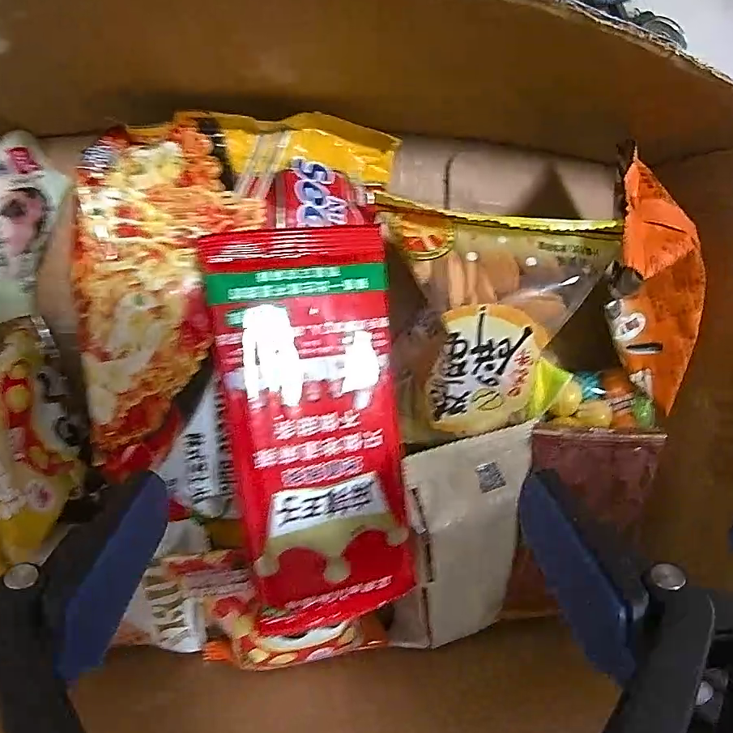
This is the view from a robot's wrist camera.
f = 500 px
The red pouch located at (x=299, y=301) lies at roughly 5.8 inches from the camera.
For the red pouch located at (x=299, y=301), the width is 2.0 inches.
